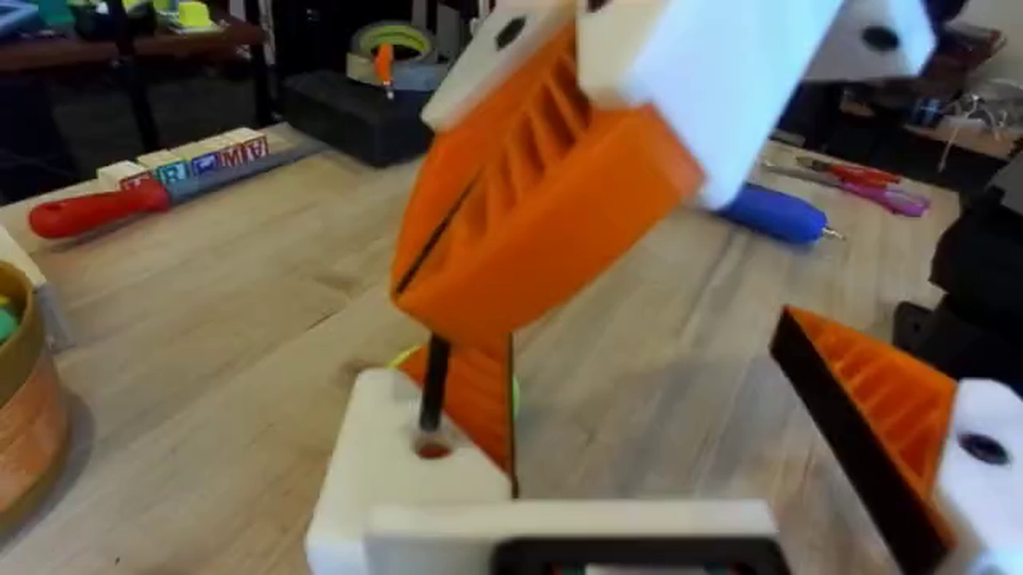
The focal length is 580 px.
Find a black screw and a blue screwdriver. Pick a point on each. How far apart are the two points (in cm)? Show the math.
Black screw: pixel (509, 32), depth ≈ 16.9 cm
Blue screwdriver: pixel (772, 213), depth ≈ 60.8 cm
Offset across the image ≈ 27.7 cm
Depth offset = 60.8 − 16.9 = 43.9 cm
Total distance = √(offset across the image² + depth offset²) = √(27.7² + 43.9²) = 51.9 cm
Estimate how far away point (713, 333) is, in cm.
47.8
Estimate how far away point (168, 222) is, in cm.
51.5
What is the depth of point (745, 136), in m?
0.119
